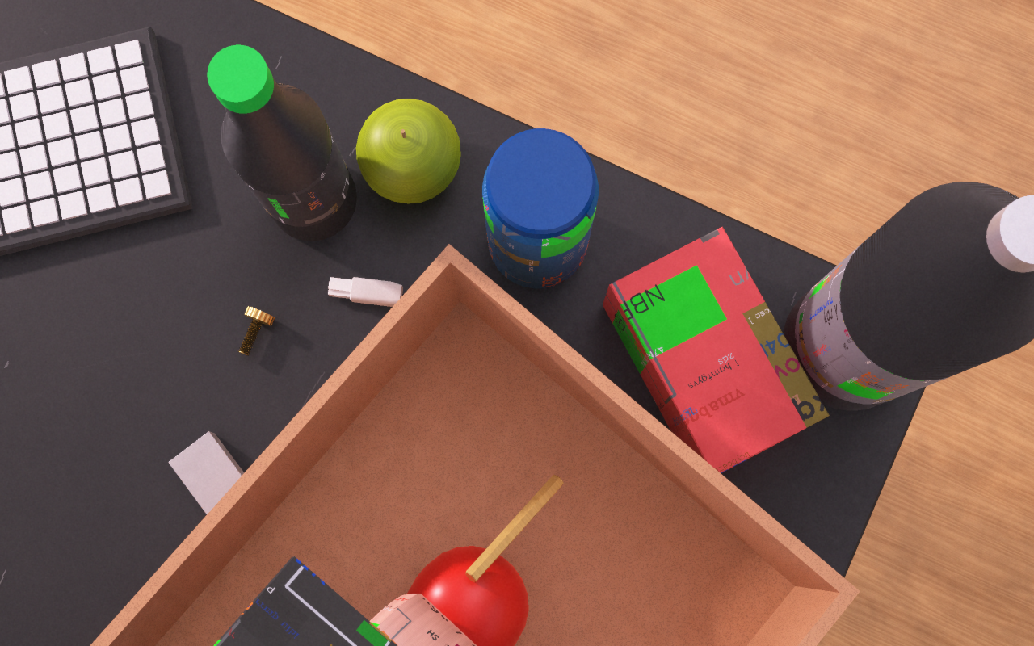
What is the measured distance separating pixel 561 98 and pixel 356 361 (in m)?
0.930

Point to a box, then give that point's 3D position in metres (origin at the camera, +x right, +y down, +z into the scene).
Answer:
[712,352], at (0.119, 0.018, 0.772)

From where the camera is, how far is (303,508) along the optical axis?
32.35 inches

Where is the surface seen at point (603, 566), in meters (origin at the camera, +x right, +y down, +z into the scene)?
(0.056, 0.156, 0.815)

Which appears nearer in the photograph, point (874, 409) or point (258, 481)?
point (258, 481)

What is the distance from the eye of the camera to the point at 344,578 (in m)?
0.814

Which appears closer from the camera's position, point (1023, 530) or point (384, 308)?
point (384, 308)

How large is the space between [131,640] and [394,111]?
1.174 ft

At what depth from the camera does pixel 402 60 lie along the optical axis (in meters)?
1.596

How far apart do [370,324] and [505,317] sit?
0.422 ft

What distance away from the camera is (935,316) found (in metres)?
0.592

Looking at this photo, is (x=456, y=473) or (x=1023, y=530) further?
(x=1023, y=530)

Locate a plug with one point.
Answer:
(366, 291)

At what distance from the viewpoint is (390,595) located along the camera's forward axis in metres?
0.812

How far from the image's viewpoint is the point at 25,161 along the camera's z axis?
2.783 ft

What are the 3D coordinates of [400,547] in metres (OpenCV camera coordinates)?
(-0.075, 0.144, 0.817)

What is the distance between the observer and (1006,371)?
1526mm

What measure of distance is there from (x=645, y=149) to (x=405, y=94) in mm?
743

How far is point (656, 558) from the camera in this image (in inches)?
32.10
